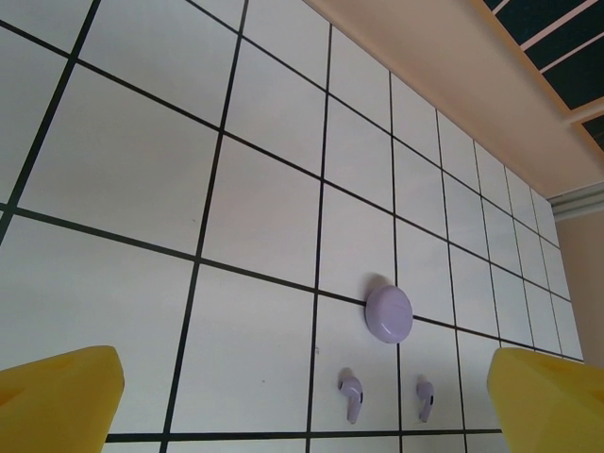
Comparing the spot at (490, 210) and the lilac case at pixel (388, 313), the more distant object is the spot at (490, 210).
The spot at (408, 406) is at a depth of 0.32 metres.
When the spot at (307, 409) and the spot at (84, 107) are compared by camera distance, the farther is the spot at (307, 409).
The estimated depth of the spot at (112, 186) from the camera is 0.22 metres.
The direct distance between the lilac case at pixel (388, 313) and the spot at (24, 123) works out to 0.28 metres.
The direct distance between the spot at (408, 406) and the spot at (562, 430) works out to 0.28 metres.
